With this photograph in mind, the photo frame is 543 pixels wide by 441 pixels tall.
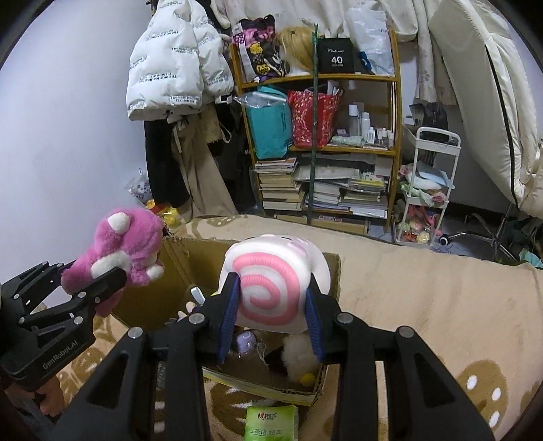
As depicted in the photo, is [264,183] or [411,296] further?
[264,183]

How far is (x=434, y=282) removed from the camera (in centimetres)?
26.6

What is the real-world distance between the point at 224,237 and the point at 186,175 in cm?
66.8

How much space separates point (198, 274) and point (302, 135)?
758mm

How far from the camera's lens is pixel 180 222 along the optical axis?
1.074 m

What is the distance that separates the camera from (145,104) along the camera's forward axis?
1.674 feet

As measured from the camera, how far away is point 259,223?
49.3cm

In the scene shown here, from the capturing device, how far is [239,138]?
41.32 inches

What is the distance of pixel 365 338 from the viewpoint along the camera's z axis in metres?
0.062

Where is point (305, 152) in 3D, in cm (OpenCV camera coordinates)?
(16.3, -34.1, 93.8)

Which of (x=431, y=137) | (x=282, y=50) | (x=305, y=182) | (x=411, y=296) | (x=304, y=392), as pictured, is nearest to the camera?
(x=304, y=392)

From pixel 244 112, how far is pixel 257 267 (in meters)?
0.903

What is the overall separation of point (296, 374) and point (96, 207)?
3.753 ft

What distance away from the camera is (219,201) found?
108.9 centimetres

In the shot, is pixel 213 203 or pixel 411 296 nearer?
pixel 411 296

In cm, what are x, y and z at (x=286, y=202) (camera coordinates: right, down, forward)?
(8.1, -12.0, 107.6)

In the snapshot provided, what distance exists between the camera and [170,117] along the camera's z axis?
2.344 feet

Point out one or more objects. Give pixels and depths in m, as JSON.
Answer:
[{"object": "swirl plush", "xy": [272, 283], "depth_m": 0.109}, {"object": "soft tan rug", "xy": [424, 292], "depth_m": 0.259}]
